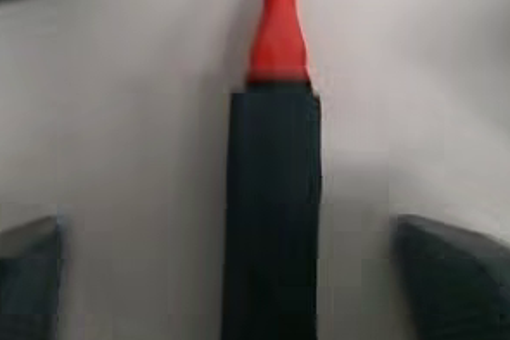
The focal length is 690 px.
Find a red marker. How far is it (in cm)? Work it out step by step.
Position in the image: (274, 226)
Endpoints: (224, 257), (317, 258)
Span in the image = sqrt((317 - 224)^2 + (258 - 257)^2) = 93 px
Real span: about 1.3 cm
Distance = focal length * real span / span in the image = 690 * 1.3 / 93 = 9.6 cm
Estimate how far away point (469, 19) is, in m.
0.111
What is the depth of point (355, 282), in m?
0.101
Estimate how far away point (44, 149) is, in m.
0.108
